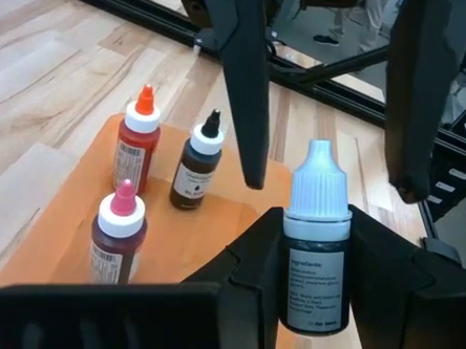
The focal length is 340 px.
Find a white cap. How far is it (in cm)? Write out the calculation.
Position in the image: (319, 191)
Opposite edges: (293, 180), (346, 180)
Size in pixels = 346 - 293 = 53 px
Physical size ≈ 1.4 cm
Depth = focal length × physical size / size in pixels = 340 × 1.4 / 53 = 9.0 cm
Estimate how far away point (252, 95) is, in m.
0.091
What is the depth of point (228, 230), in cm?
36.0
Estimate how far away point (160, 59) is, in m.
0.540
